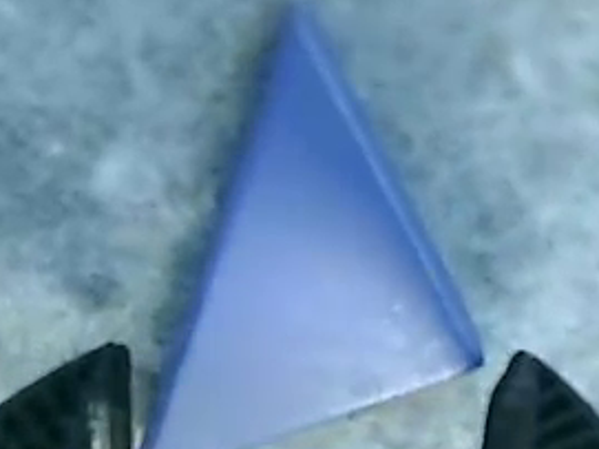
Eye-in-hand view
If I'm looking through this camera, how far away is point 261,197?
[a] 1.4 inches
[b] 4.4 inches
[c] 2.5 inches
[b]
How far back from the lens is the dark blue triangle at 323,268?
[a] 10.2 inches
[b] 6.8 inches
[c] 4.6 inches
[c]
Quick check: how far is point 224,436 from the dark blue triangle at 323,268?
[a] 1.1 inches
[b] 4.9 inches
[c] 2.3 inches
[a]
